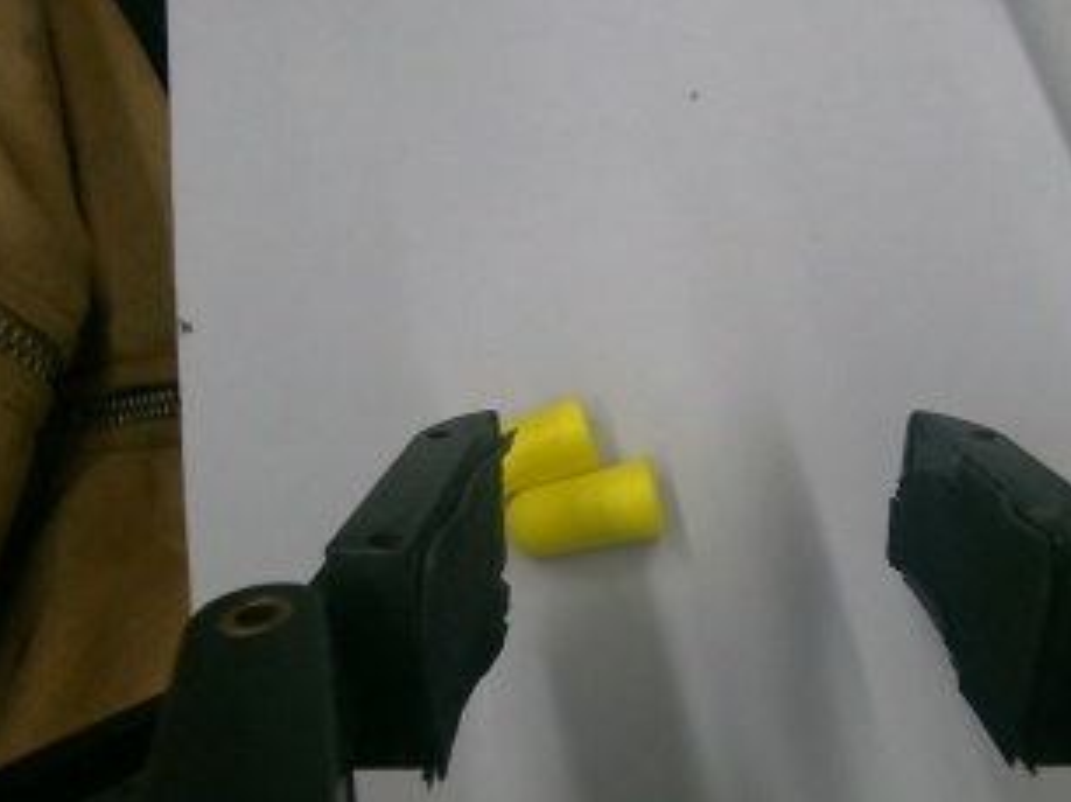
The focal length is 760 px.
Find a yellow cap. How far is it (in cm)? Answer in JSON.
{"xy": [593, 513], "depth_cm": 11.8}
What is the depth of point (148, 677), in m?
0.154
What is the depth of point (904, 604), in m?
0.121
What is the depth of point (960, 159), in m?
0.142
